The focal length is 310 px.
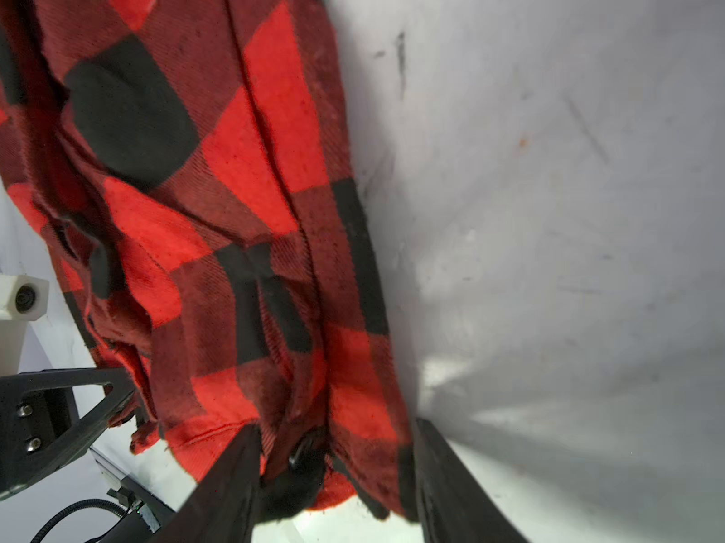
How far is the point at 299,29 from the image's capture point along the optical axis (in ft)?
0.219

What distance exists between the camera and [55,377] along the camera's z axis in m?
0.188

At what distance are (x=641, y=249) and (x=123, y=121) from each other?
13.8cm

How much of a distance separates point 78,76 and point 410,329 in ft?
0.412

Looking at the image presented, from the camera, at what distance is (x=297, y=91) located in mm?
73

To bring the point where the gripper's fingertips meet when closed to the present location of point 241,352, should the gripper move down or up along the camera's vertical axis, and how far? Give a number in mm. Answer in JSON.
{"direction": "up", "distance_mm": 22}

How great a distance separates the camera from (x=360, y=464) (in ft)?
0.350

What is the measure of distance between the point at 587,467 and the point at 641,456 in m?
0.012

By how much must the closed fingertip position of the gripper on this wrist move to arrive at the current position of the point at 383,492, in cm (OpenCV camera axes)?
(1.7, 2.1, 1.1)

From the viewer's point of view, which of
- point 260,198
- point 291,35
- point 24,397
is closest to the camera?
point 291,35

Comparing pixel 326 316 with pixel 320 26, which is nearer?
pixel 320 26

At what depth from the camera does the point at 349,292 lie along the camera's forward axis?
9.1cm

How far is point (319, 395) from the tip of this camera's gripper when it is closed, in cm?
1.4

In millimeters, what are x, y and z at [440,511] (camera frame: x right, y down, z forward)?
(18, 53, 75)

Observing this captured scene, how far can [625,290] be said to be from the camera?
0.217ft

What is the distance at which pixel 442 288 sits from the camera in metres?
0.085

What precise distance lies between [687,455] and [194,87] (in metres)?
0.146

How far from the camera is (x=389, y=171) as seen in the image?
7.9cm

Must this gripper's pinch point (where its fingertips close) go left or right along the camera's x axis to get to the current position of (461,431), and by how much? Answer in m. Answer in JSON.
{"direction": "right", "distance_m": 0.040}

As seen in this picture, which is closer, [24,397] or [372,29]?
[372,29]

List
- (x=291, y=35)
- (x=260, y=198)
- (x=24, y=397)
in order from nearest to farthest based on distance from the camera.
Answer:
(x=291, y=35), (x=260, y=198), (x=24, y=397)

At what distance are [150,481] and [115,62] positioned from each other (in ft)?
1.474

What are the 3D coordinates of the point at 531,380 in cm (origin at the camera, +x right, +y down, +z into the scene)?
(4.2, 2.6, 8.2)

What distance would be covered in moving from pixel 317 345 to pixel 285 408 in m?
0.023

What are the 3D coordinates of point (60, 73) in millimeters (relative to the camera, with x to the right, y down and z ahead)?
(-95, -58, 86)

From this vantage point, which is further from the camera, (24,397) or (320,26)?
(24,397)

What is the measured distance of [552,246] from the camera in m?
0.069
